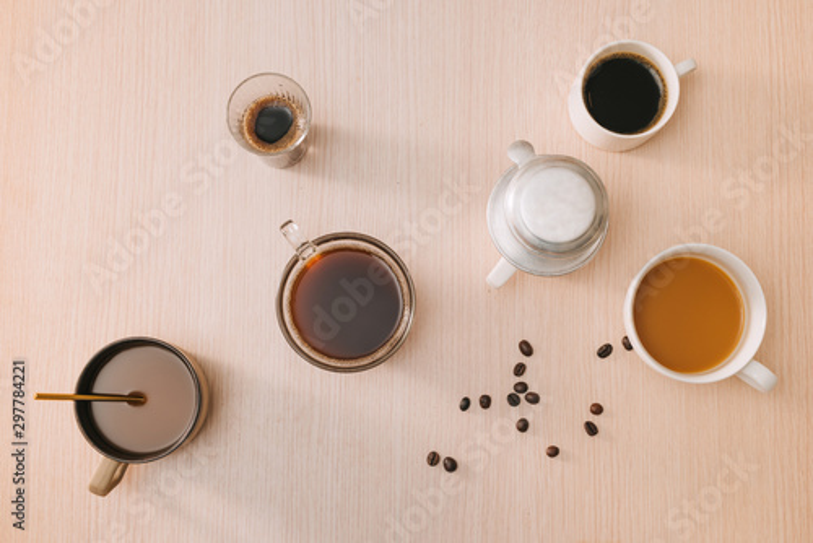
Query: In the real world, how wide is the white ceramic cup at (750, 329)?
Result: About 8.8cm
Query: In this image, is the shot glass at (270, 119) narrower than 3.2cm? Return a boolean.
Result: False
